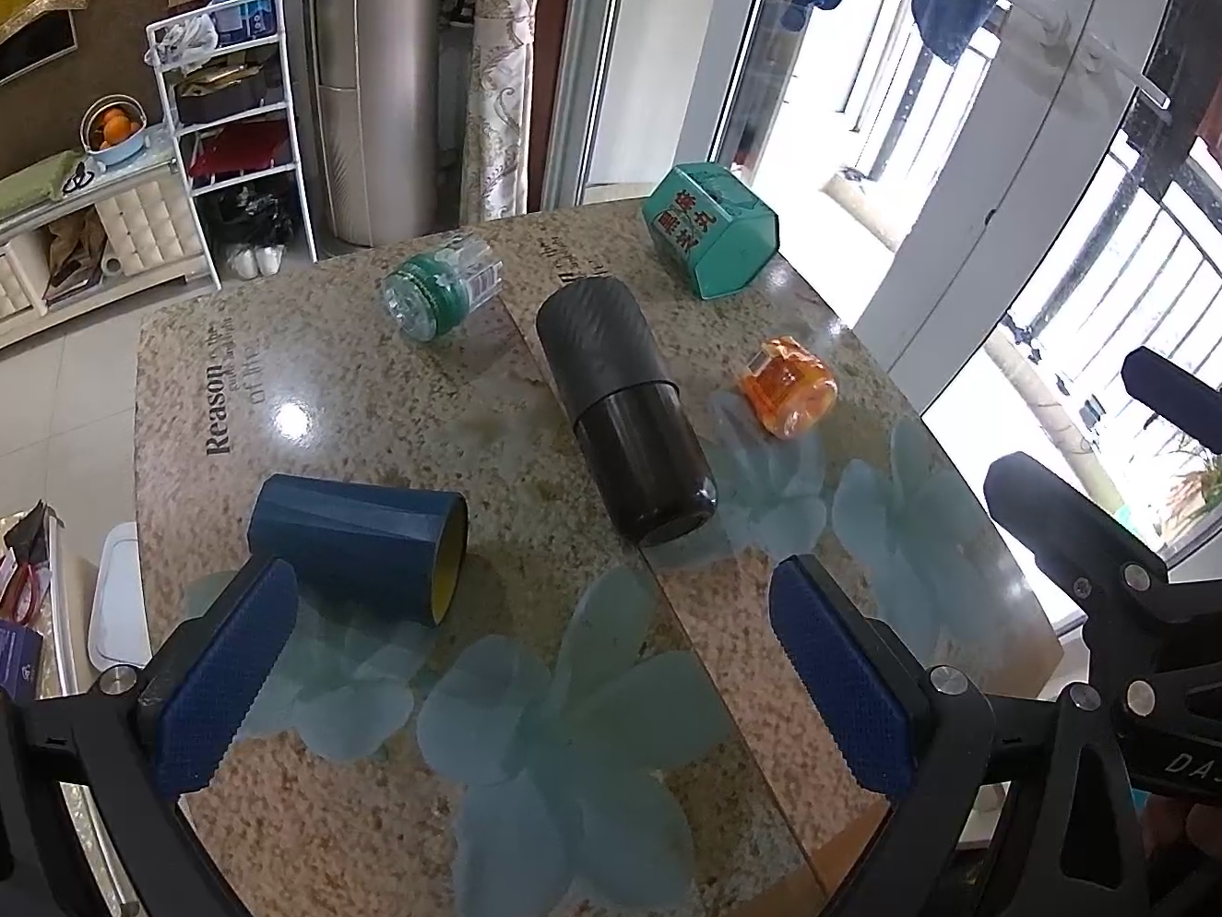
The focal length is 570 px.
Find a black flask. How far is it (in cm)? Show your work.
Position in the image: (622, 411)
Edge pixels: (573, 431), (677, 386)
Size in pixels = √((677 − 573)² + (431 − 386)²) = 113 px
Physical size ≈ 7.2 cm
Depth = focal length × physical size ÷ size in pixels = 570 × 7.2 ÷ 113 = 36.3 cm
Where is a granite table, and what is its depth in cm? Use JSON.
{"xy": [334, 375], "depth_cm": 41.5}
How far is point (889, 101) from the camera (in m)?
1.935
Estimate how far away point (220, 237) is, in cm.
141.1
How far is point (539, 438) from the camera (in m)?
0.400
